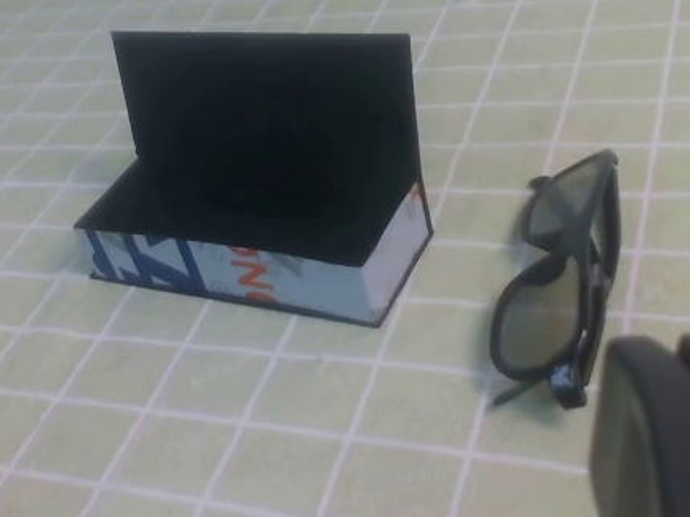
| sensor-to-spot at pixel (331,385) distance | 42.0 cm. |
| estimated depth of the spot at pixel (253,102) | 45.3 cm. |
| the spot at pixel (18,369) depth | 47.0 cm. |
| viewer distance to the spot at pixel (171,351) | 45.3 cm. |
